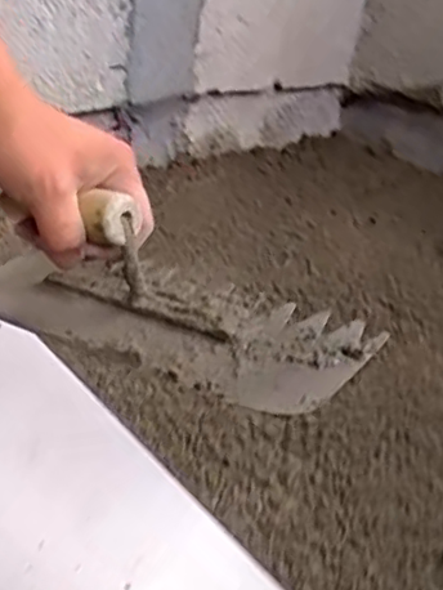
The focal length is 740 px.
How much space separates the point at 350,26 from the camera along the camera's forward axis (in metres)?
1.222

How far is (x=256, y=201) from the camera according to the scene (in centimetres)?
108.9

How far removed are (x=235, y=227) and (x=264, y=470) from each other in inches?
17.63

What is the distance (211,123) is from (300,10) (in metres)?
0.226

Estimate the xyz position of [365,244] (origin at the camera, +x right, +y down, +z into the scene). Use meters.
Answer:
(0.197, -0.070, 1.024)

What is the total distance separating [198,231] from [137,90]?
214 mm

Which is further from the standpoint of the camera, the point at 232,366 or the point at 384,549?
the point at 384,549

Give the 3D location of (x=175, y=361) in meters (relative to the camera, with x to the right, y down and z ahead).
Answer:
(-0.024, 0.035, 0.394)

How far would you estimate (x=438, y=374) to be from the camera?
2.602 ft

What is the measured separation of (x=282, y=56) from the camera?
1.169 m

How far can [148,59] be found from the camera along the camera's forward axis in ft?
3.260

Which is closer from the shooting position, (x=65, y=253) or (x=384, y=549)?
(x=65, y=253)

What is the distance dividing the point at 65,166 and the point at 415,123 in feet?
3.297

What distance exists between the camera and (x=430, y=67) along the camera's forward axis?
120.0 centimetres

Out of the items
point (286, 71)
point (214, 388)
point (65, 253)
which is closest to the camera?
point (214, 388)

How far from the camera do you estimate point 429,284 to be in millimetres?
952

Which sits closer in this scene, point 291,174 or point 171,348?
point 171,348

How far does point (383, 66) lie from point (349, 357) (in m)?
0.976

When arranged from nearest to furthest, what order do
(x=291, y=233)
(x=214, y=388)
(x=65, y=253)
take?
(x=214, y=388) → (x=65, y=253) → (x=291, y=233)

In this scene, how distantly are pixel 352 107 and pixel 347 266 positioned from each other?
53.1 cm

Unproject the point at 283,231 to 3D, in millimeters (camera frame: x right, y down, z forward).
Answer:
(86, -88, 1023)

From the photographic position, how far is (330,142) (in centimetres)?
136.4

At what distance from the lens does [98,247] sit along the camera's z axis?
0.439m
